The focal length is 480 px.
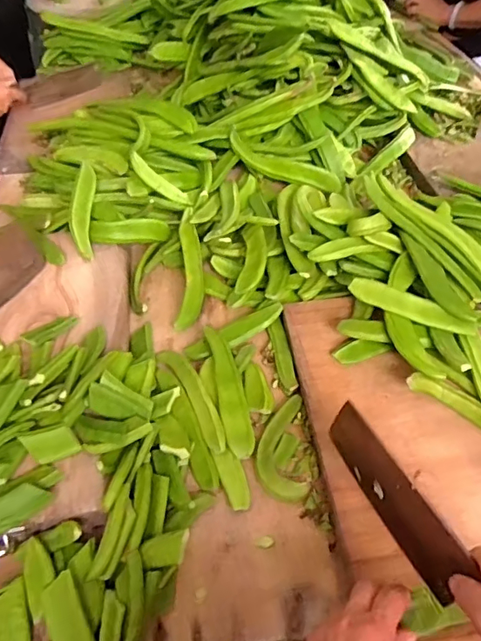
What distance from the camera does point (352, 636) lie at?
1.210ft

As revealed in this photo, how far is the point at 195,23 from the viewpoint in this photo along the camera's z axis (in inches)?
43.53

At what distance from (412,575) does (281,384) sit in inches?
9.96

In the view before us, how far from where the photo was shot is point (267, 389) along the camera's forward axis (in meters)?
0.61

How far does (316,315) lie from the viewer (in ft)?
2.17

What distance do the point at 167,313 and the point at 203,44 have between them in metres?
0.74

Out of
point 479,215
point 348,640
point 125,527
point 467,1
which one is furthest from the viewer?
point 467,1

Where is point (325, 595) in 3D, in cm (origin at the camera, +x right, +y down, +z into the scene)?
(8.1, 26.1, 46.3)

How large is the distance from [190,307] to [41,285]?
22.0 cm

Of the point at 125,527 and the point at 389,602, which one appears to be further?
the point at 125,527

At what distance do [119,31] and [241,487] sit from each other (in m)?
1.25

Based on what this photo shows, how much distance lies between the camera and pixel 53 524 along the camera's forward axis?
489 mm

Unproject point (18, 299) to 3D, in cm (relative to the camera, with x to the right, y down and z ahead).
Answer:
(-31.5, -3.0, 68.6)

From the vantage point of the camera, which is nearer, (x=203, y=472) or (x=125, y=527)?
(x=125, y=527)

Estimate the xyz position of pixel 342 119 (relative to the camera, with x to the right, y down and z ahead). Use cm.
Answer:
(19.5, -38.3, 92.0)

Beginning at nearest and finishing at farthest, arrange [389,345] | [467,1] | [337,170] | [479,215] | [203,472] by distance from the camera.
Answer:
[203,472] < [389,345] < [479,215] < [337,170] < [467,1]

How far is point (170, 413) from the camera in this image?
578 mm

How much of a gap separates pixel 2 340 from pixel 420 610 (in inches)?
21.95

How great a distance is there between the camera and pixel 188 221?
75.5 centimetres

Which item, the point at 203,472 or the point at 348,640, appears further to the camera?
the point at 203,472

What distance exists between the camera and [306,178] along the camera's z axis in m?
0.86

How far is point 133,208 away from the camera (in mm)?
799

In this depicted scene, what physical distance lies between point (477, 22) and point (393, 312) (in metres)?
1.25
